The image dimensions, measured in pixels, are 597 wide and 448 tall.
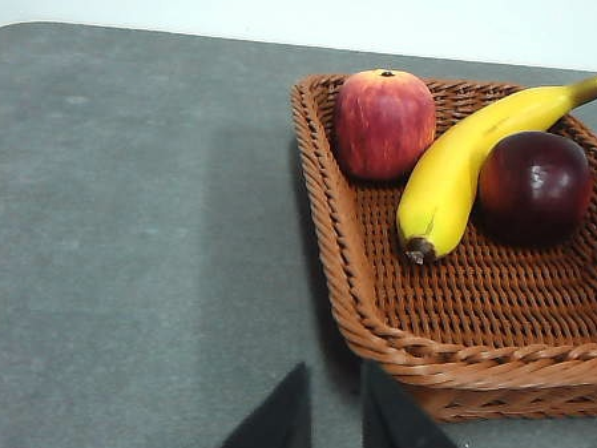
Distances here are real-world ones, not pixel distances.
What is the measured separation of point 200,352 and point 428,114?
0.702 feet

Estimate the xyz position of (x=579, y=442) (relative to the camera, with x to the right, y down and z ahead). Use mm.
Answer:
(122, 95, 255)

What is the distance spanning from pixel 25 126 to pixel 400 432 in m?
0.451

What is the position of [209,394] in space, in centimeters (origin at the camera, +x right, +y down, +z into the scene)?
(-3.8, 7.4, 26.4)

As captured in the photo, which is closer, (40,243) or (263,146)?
(40,243)

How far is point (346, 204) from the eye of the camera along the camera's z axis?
1.119ft

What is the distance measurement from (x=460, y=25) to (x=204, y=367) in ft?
1.885

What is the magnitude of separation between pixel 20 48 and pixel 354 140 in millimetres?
399

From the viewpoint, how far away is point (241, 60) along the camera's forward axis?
648 mm

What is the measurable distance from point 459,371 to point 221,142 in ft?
1.036

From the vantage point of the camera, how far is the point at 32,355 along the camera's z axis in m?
0.277

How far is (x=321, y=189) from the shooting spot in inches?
11.86

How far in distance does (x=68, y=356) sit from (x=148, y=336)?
3.5cm

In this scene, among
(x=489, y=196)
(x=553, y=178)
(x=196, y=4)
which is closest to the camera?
(x=553, y=178)

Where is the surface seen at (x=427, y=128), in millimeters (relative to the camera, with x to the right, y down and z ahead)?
(84, -63, 391)

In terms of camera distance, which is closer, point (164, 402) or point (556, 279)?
point (164, 402)

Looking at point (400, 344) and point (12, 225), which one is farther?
point (12, 225)

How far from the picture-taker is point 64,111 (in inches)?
19.70

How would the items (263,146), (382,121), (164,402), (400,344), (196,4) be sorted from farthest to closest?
(196,4) > (263,146) > (382,121) > (164,402) > (400,344)

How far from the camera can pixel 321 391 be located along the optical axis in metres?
0.269

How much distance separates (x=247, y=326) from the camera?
0.302 m

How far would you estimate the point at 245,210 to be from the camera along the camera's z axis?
39.4cm

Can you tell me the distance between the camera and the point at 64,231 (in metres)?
0.358
